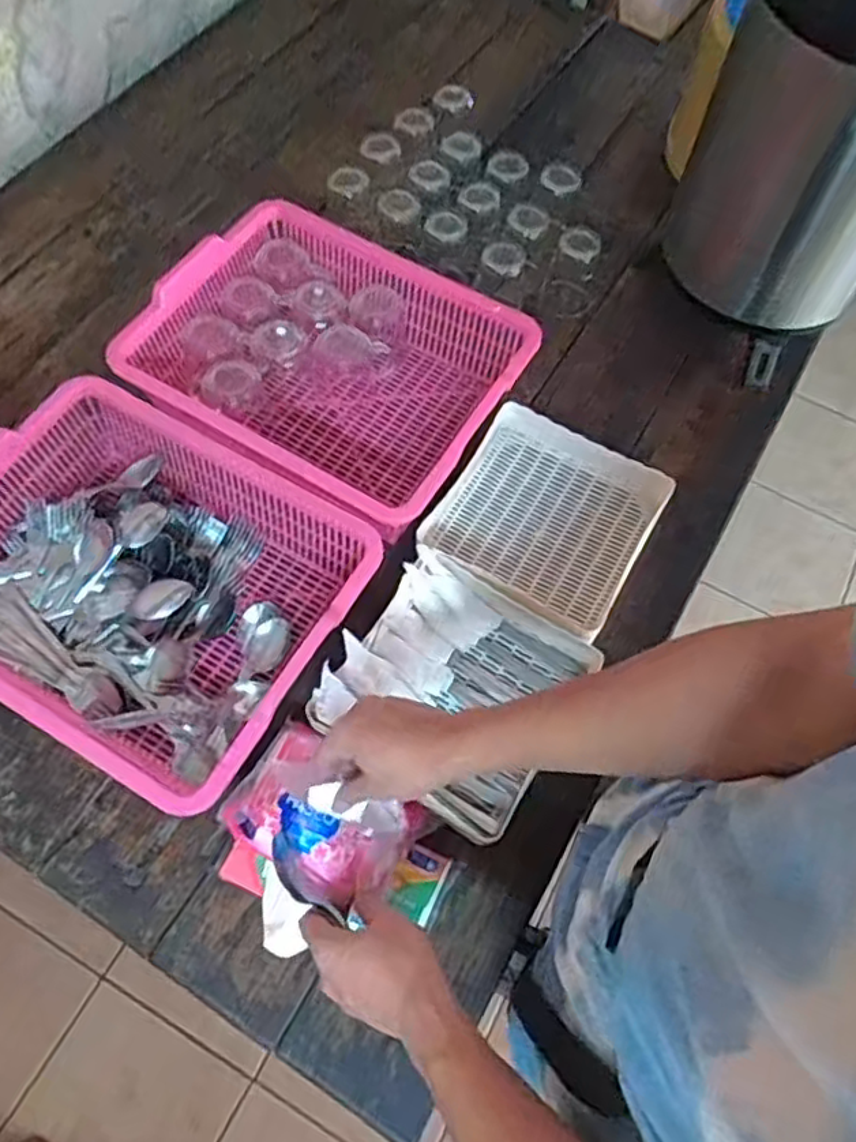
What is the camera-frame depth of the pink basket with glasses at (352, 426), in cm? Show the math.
Edges: (169, 270), (470, 443)
True size across the view ≈ 39.7 cm
Apparent size = sqrt((470 - 169)^2 + (443 - 270)^2) = 347 px
Focal length ≈ 770 px
Distance from the camera = focal length * true size / apparent size = 770 * 39.7 / 347 = 88.1 cm
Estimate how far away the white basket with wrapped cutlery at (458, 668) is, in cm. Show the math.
Edges: (324, 666), (524, 795)
True size across the view ≈ 23.2 cm
Apparent size = sqrt((524 - 324)^2 + (795 - 666)^2) = 238 px
Distance from the camera = focal length * true size / apparent size = 770 * 23.2 / 238 = 75.1 cm
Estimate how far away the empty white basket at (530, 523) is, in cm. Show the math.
Edges: (461, 471), (632, 567)
True size across the view ≈ 21.3 cm
Apparent size = sqrt((632 - 461)^2 + (567 - 471)^2) = 196 px
Distance from the camera = focal length * true size / apparent size = 770 * 21.3 / 196 = 83.7 cm
